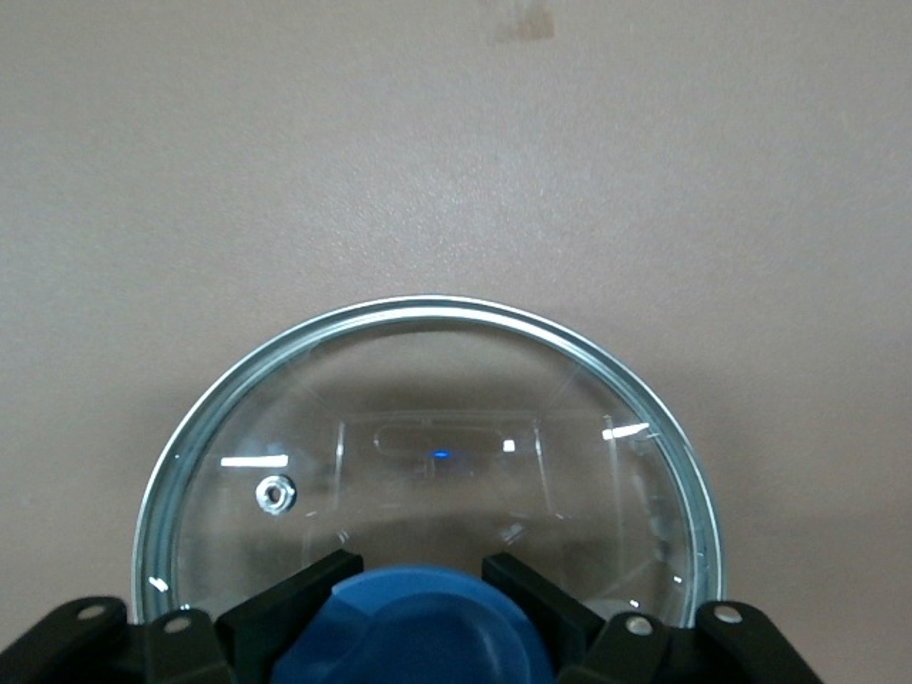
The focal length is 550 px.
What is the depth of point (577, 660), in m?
0.108
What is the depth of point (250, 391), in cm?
17.3
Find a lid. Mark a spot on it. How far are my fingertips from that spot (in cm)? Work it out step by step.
Where the fingertips would meet: pixel (425, 557), depth ≈ 16.4 cm
Lid: pixel (438, 431), depth ≈ 17.6 cm
Forward = object depth - fingertip depth = 17.6 - 16.4 = 1.2 cm
Right of the fingertips ≈ 0.3 cm
Down from the fingertips ≈ -3.6 cm
Distance = √(forward² + right² + down²) = √(1.2² + 0.3² + (-3.6)²) = 3.8 cm
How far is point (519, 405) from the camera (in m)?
0.176
